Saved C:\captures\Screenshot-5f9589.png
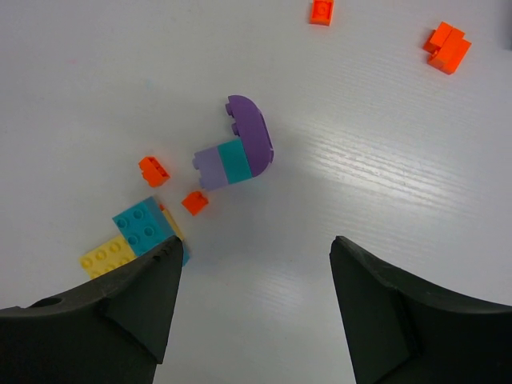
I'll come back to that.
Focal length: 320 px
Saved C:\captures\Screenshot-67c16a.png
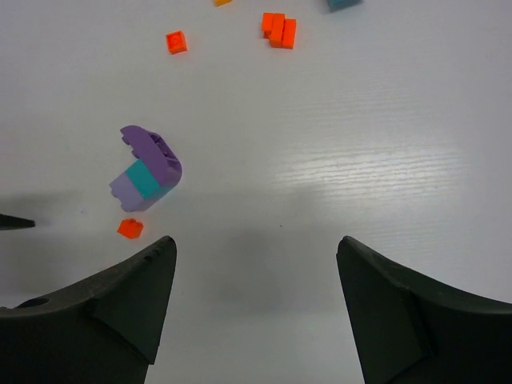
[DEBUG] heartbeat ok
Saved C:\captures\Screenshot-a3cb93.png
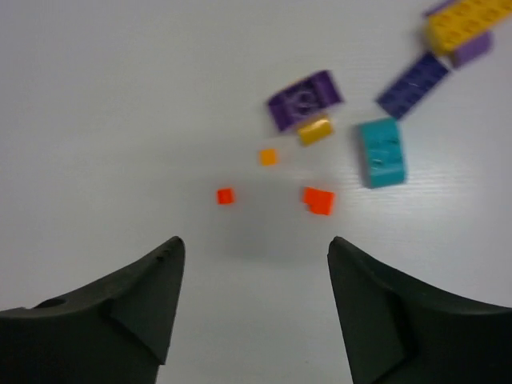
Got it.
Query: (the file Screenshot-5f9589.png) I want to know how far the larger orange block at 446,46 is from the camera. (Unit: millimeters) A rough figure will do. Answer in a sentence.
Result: From where the picture was taken, the larger orange block at 446,46 is about 226 millimeters away.
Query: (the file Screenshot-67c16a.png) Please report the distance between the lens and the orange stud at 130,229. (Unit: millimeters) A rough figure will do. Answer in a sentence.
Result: The distance from the camera to the orange stud at 130,229 is 295 millimeters.
